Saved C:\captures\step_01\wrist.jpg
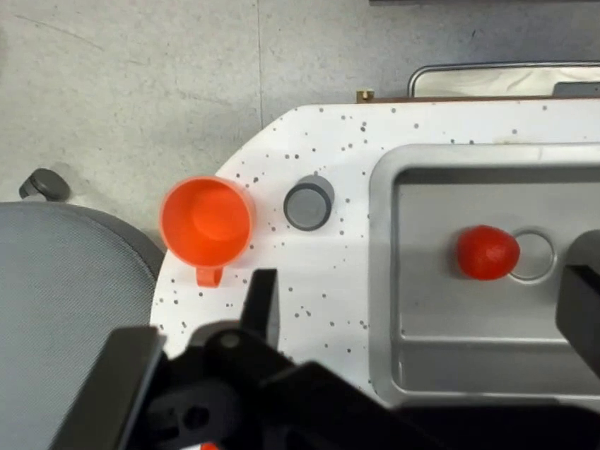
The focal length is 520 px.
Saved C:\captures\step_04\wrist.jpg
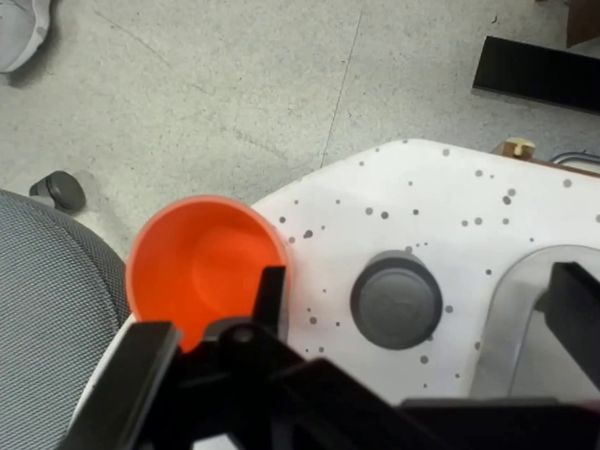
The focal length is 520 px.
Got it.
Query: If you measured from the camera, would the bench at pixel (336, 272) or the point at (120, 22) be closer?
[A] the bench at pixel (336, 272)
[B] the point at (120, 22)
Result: A
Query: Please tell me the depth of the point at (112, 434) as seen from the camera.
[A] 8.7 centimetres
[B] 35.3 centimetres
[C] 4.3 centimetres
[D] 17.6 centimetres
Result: A
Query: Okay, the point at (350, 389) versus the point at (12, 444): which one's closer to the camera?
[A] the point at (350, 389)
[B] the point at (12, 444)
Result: A
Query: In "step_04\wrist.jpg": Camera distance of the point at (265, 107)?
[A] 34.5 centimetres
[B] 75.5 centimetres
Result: B
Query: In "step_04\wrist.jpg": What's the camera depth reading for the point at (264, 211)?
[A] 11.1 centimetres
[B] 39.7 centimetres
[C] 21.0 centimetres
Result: C
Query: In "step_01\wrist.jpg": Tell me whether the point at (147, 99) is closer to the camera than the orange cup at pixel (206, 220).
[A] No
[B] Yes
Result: A
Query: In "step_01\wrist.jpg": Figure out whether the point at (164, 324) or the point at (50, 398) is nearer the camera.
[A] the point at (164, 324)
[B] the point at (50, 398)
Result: A
